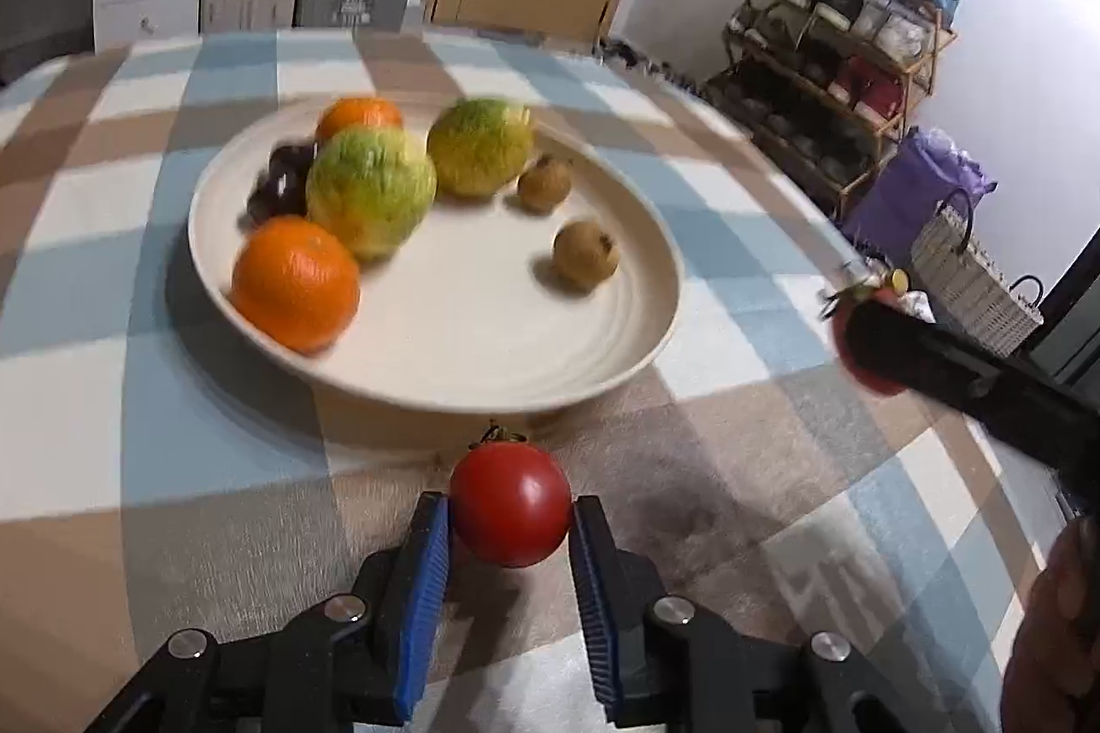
Judging by the image, how wide do you think the red tomato @ [511, 502] is (m)?
0.031 meters

How far from the camera would you say the shoe rack @ [832, 69] is (m)?
1.217 meters

In terms of depth, which comes first from the camera: the red tomato @ [511, 502] or the cream plate @ [490, 351]?
the red tomato

what's the real distance the red tomato @ [511, 502] to the cream plate @ [490, 351]
Measure in m.
0.082 meters

